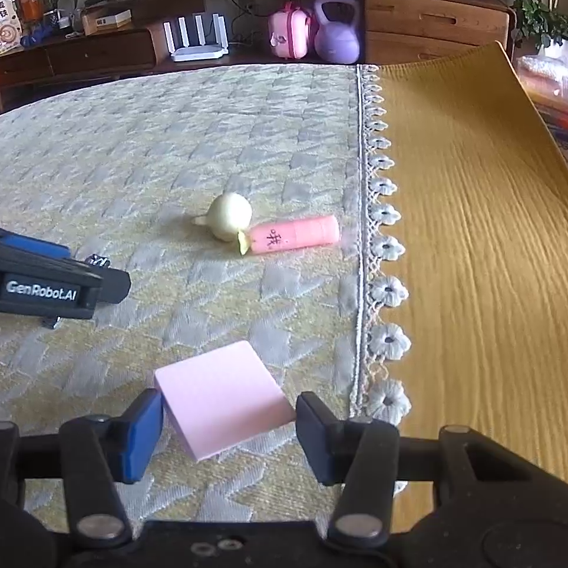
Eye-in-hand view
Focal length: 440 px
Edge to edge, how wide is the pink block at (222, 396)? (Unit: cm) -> 3.7 centimetres
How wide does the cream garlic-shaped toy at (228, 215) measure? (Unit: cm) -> 2.9 centimetres
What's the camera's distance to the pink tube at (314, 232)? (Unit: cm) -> 24.9 centimetres
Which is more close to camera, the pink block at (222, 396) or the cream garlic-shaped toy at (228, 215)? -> The pink block
